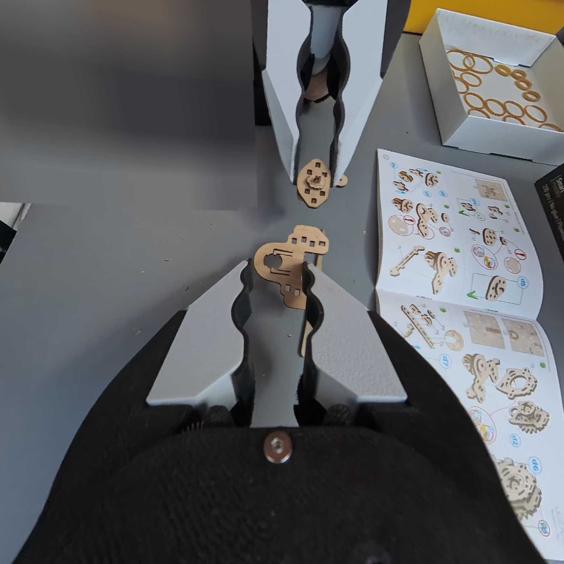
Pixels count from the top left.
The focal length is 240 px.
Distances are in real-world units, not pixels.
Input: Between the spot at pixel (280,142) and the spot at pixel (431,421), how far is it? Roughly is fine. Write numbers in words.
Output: sixteen centimetres
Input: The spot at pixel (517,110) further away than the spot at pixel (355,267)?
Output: yes
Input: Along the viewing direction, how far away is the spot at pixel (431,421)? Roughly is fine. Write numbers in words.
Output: six centimetres
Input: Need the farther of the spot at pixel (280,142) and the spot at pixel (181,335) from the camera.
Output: the spot at pixel (280,142)
